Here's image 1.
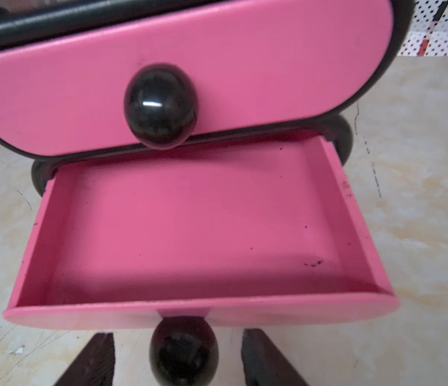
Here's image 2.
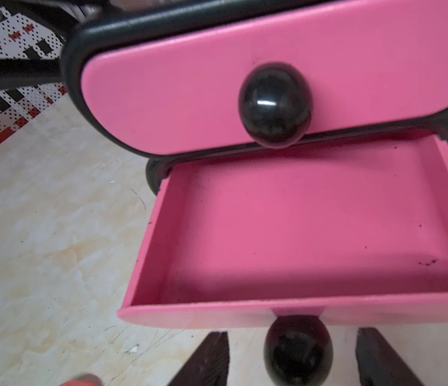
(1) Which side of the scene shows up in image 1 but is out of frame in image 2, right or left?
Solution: right
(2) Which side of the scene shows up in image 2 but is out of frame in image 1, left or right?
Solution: left
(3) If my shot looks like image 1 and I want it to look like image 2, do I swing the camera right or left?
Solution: left
